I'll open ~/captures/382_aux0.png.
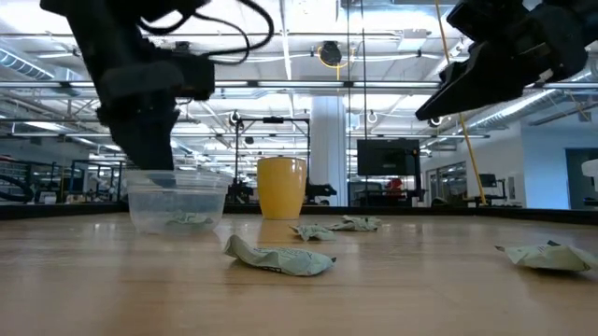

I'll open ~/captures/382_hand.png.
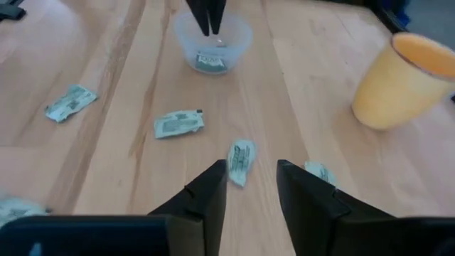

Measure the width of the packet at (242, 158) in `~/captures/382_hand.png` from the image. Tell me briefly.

Looks like 2.7 cm.

